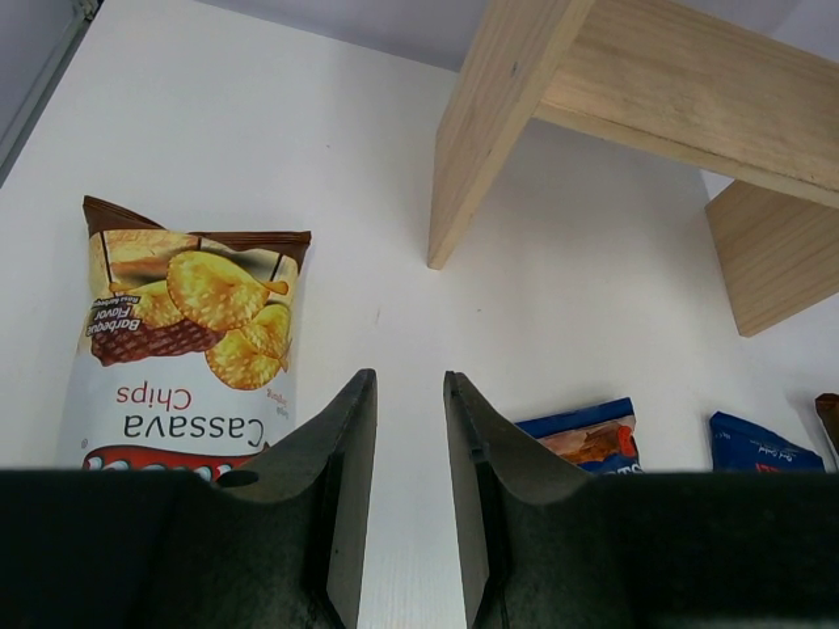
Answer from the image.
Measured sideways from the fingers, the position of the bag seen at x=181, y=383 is 152 mm left.
